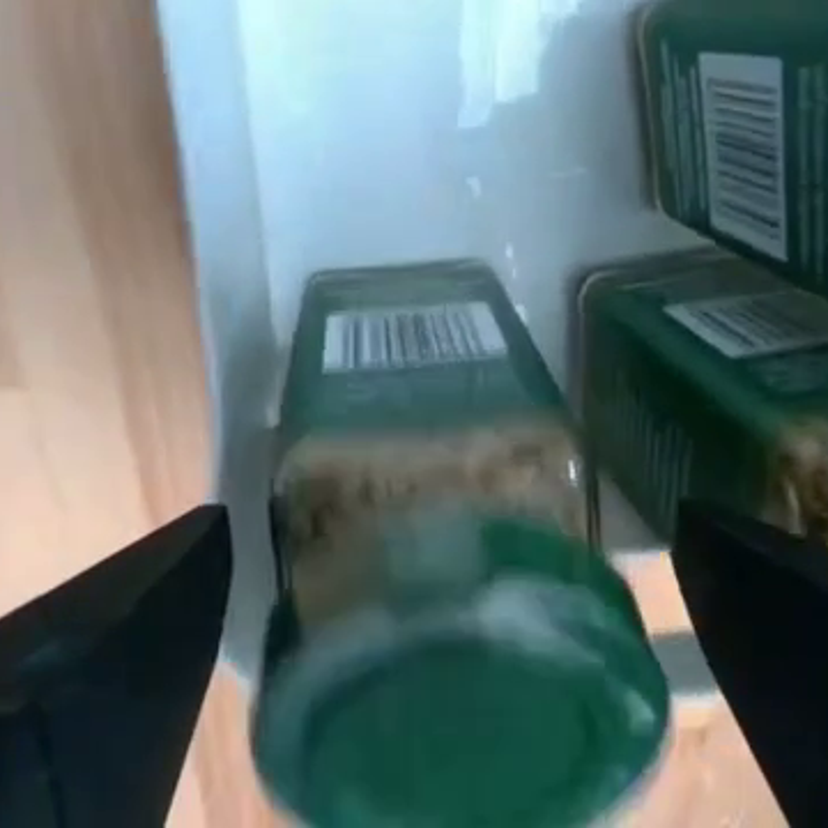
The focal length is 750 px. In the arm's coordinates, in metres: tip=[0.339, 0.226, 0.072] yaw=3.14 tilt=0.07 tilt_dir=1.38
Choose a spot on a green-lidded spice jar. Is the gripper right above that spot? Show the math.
Green-lidded spice jar: pixel (463, 702)
Where the gripper would land: (457, 540)
Gap right in the image ≈ -0.002 m
Gap up in the image ≈ 0.004 m
Image right, in the arm's axes = (cos(yaw), sin(yaw)) = (cos(3.14), sin(3.14)) = (-1.000, 0.002)
Image up, in the arm's axes = (-sin(yaw), cos(yaw)) = (-0.002, -1.000)
Move = gap right · image right + gap up · image up = -0.002 · (-1.000, 0.002) + 0.004 · (-0.002, -1.000) = (0.002, -0.004) m
New position = tip + move = (0.339, 0.226) + (0.002, -0.004) = (0.341, 0.222) m
Distance to move = √(0.002² + (-0.004)²) = 0.004 m
Lined up (within 0.02 m)? 0.004 < 0.02, so yes
